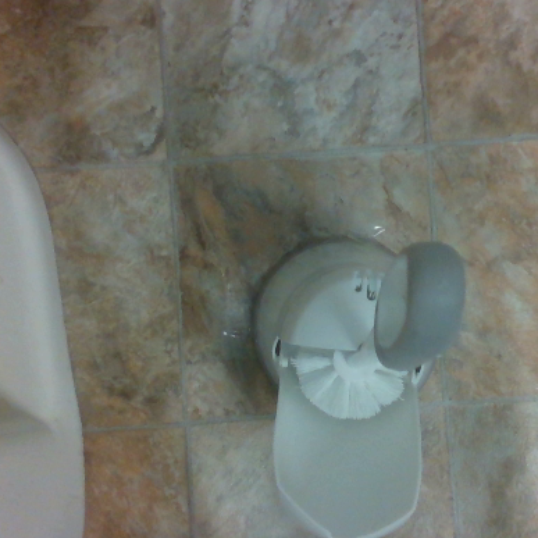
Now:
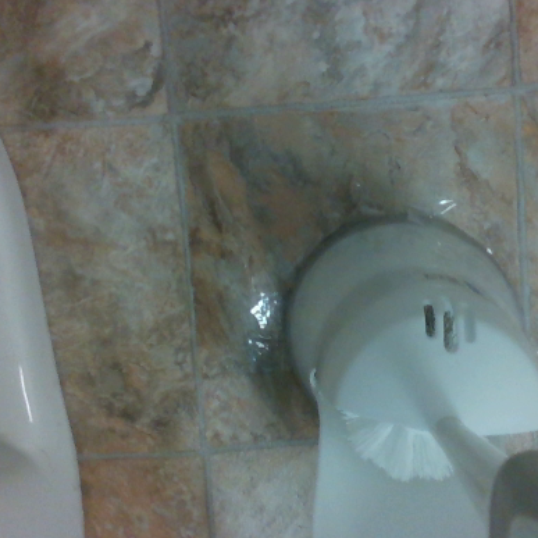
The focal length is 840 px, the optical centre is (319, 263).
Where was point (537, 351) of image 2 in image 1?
[448, 343]
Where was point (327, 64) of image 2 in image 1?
[288, 125]
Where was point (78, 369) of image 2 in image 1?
[87, 357]
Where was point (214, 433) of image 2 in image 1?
[194, 408]
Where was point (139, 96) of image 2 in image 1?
[145, 146]
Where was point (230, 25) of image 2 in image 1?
[215, 96]
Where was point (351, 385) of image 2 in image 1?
[302, 322]
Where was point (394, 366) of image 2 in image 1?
[332, 306]
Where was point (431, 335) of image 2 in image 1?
[358, 287]
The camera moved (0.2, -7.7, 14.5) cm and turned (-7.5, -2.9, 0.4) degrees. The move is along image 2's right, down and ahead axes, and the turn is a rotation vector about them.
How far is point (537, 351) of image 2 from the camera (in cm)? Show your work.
Same point in image 1: (448, 343)
Lens distortion: small
With the camera's turn undone = (448, 343) rotated by (7.5, 2.9, -0.4) degrees = (492, 232)
Disparity in y = 232 - 351 = -119 px
Pixels from centre = 232 - 263 = -31 px
Depth = (focal length * move down - pixels from centre * move ahead) / disparity = (840 * (-7.7) - (-31) * 14.5) / (-119) = (-6468 - (-449.5)) / (-119) = -6018.5 / (-119) = 50.6 cm
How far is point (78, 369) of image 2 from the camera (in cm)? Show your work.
Same point in image 1: (87, 357)
Lens distortion: small
With the camera's turn undone = (87, 357) rotated by (7.5, 2.9, -0.4) degrees = (134, 248)
Disparity in y = 248 - 369 = -121 px
Pixels from centre = 248 - 263 = -15 px
Depth = (focal length * move down - pixels from centre * move ahead) / disparity = (840 * (-7.7) - (-15) * 14.5) / (-121) = (-6468 - (-217.5)) / (-121) = -6250.5 / (-121) = 51.7 cm
